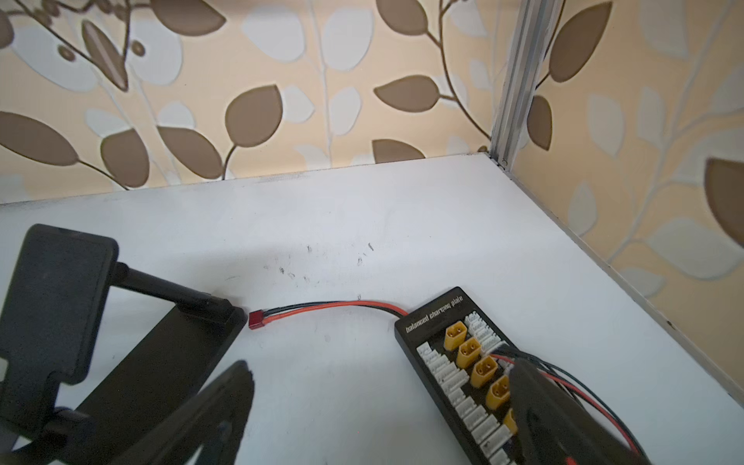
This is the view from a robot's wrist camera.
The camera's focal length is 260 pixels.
[request] How far must I push the gripper forward so the fingertips line up with the black charging board at (419, 328)?
[reply] 86 mm.
[request] alignment move for the connector board at (466, 381)?
[reply] 57 mm right, 74 mm down.
[request] How far do I need to slide sideways to line up with the black charging board at (419, 328)?
[reply] 31 mm right.
[request] how far forward along the approach axis is the connector board at (466, 381) relative to the finger tips
[reply] 49 mm.
